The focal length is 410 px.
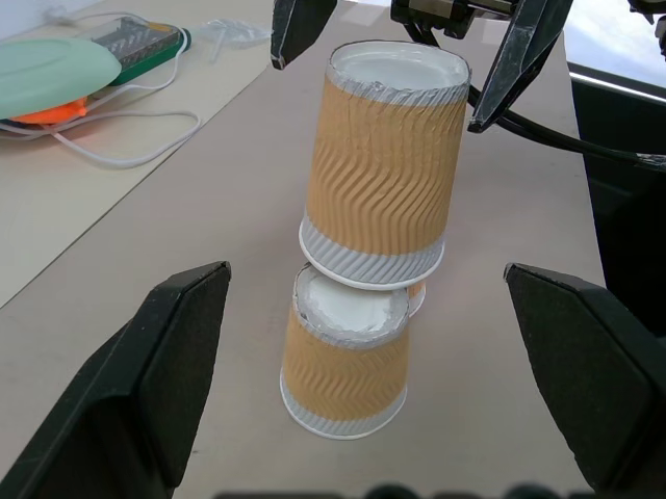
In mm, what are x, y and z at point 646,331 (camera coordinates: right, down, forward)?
(52, 13, 67)

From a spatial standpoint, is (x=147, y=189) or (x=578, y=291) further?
(x=147, y=189)

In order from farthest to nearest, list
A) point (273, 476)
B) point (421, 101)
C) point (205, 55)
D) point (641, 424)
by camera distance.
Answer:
1. point (205, 55)
2. point (273, 476)
3. point (421, 101)
4. point (641, 424)

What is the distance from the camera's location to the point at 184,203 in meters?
0.344

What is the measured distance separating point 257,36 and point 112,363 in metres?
0.645

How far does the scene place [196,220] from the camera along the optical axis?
329mm

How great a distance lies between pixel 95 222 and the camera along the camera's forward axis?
12.78 inches

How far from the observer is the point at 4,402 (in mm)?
221

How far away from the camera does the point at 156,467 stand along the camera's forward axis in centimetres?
6.6

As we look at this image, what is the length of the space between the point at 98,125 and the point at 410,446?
1.399 feet

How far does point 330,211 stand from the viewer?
5.97 inches

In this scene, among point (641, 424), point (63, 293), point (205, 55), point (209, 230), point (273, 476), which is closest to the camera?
point (641, 424)

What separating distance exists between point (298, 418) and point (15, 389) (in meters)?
0.162

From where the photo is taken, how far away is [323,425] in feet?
0.654

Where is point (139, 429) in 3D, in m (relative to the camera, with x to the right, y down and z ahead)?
(-0.029, 0.027, 0.061)

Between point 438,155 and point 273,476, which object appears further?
point 273,476

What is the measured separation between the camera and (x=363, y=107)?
126mm

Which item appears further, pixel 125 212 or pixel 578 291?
pixel 125 212

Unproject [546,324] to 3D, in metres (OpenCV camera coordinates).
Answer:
(0.045, 0.016, 0.085)

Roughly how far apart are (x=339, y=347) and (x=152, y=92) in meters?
0.448

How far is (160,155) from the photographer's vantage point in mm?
391

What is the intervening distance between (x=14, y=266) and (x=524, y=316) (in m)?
0.335

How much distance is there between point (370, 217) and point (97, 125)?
1.312ft
